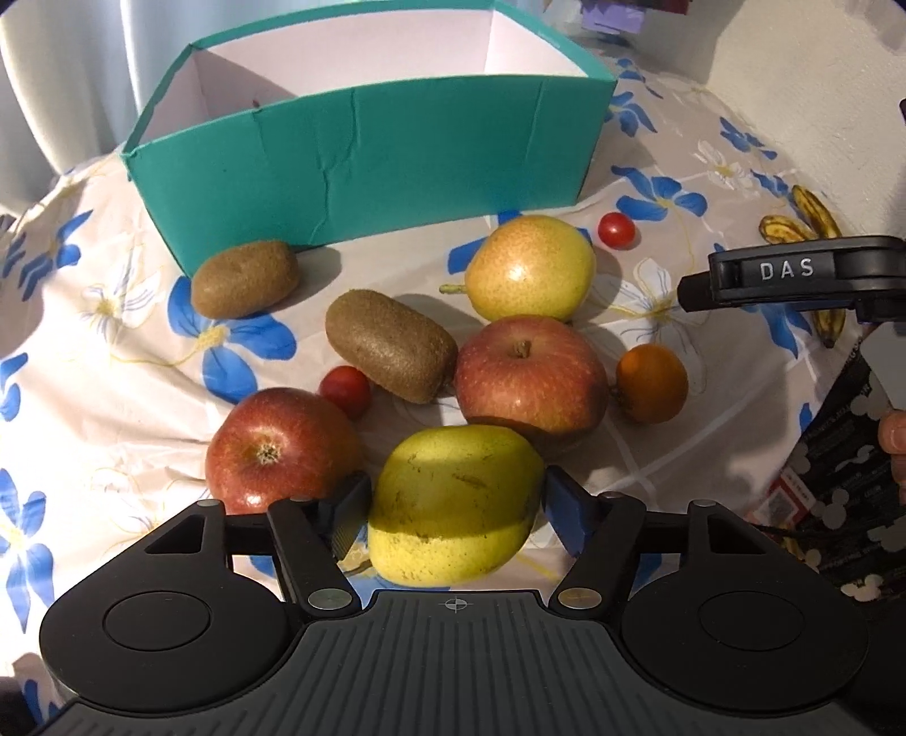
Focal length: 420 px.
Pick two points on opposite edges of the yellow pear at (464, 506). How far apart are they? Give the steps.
True size ≈ 5.4 cm
Opposite edges: (372, 500), (537, 511)
Size in pixels = √((537 - 372)² + (511 - 500)²) = 165 px
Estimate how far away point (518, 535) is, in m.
0.128
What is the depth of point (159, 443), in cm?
18.5
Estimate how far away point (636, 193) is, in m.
0.302
